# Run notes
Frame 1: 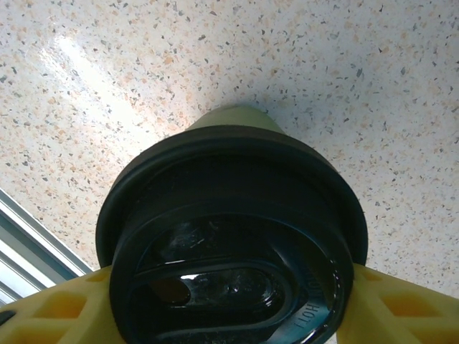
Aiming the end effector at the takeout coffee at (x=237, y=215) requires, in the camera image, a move up.
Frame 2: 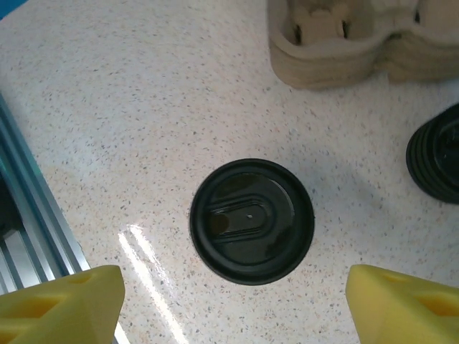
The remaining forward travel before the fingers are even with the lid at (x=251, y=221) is 86mm.
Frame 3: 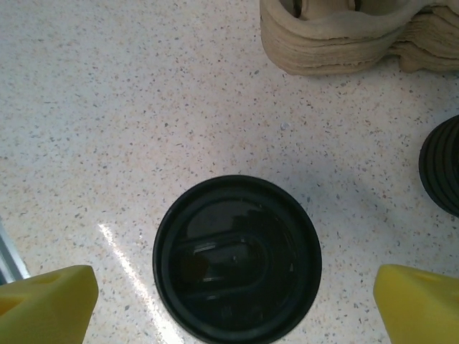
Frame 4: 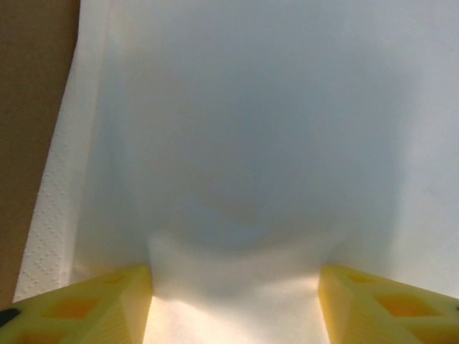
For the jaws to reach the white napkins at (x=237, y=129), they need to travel 1mm to the right, 46mm up and 16mm forward.
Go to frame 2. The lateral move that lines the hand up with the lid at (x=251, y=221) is 12mm to the right.
